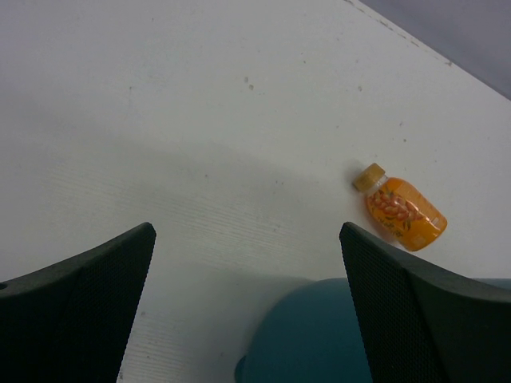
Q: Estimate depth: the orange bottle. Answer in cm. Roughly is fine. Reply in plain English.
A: The depth is 38 cm.
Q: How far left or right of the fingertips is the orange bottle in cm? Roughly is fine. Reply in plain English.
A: 17 cm to the right, approximately.
